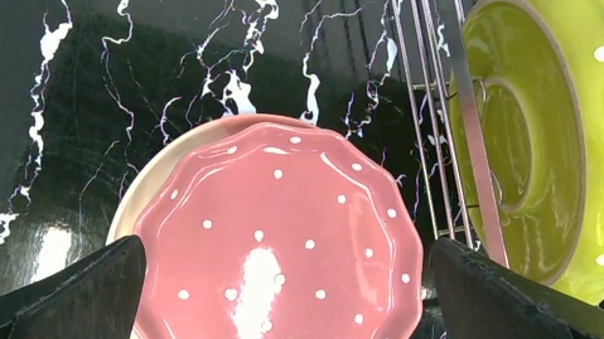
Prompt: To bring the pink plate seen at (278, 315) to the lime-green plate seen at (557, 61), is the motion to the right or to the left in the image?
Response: Right.

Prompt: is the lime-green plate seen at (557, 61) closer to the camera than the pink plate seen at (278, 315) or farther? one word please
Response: Closer.

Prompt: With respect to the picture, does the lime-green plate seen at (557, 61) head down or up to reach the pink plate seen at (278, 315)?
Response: Down.

